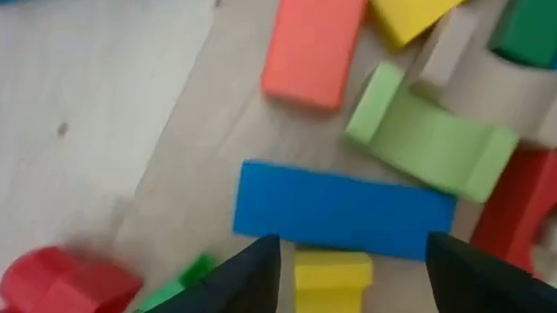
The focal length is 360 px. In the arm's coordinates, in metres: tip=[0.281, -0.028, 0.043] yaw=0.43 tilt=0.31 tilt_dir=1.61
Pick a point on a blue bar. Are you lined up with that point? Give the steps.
Blue bar: at (328, 210)
Where the gripper would land: (331, 234)
Offset right in the image ≈ -0.002 m
Offset up in the image ≈ 0.010 m
Image right, in the arm's axes = (cos(yaw), sin(yaw)) = (cos(0.43), sin(0.43)) = (0.909, 0.417)
Image up, in the arm's axes = (-sin(yaw), cos(yaw)) = (-0.417, 0.909)
Move = offset right * image right + offset up * image up = -0.002 * (0.909, 0.417) + 0.010 * (-0.417, 0.909) = (-0.006, 0.008) m
Goal = tip + move = (0.281, -0.028) + (-0.006, 0.008) = (0.275, -0.020) m
Distance to move = sqrt((-0.006)^2 + 0.008^2) = 0.010 m
Lined up (within 0.02 m)? 0.010 < 0.02, so yes
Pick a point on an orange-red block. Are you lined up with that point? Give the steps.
Orange-red block: at (320, 13)
Where the gripper would land: (331, 234)
Offset right in the image ≈ -0.007 m
Offset up in the image ≈ 0.081 m
Image right, in the arm's axes = (cos(yaw), sin(yaw)) = (cos(0.43), sin(0.43)) = (0.909, 0.417)
Image up, in the arm's axes = (-sin(yaw), cos(yaw)) = (-0.417, 0.909)
Move = offset right * image right + offset up * image up = -0.007 * (0.909, 0.417) + 0.081 * (-0.417, 0.909) = (-0.040, 0.071) m
Goal = tip + move = (0.281, -0.028) + (-0.040, 0.071) = (0.241, 0.043) m
Distance to move = sqrt((-0.040)^2 + 0.071^2) = 0.081 m
Lined up (within 0.02 m)? 0.081 >= 0.02, so no
